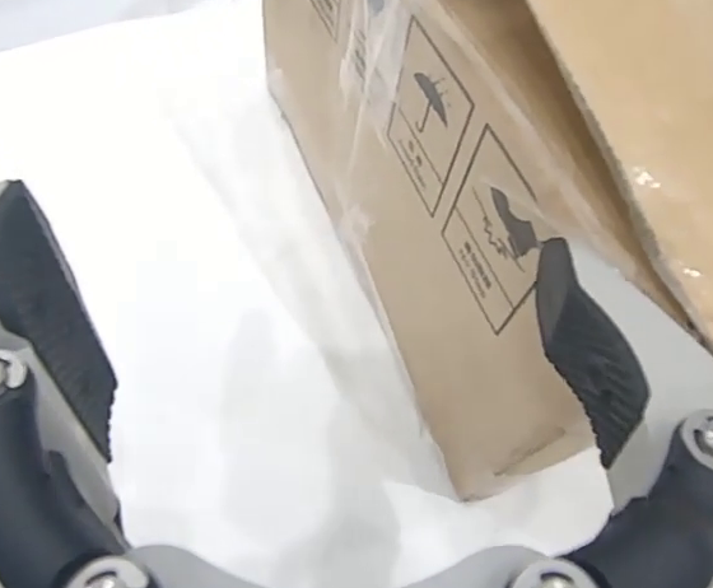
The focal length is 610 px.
Depth reading at the spot at pixel (x=225, y=191)?
about 0.298 metres
Less than 0.5 metres between the lens and the spot at pixel (x=559, y=530)?
yes
Can you tell if the spot at pixel (x=280, y=119) is more than 0.13 metres away from the camera?
yes
As seen in the photo, which lies farther from the camera: the spot at pixel (x=23, y=3) or the spot at pixel (x=129, y=92)?
the spot at pixel (x=23, y=3)
Work out how far the spot at pixel (x=282, y=539) is from the spot at pixel (x=115, y=0).
about 1.302 metres
What's the distance to the spot at pixel (x=282, y=539) from the camera position?
about 0.237 metres
What's the range from the camera to the spot at pixel (x=115, y=0)?
about 1.205 metres
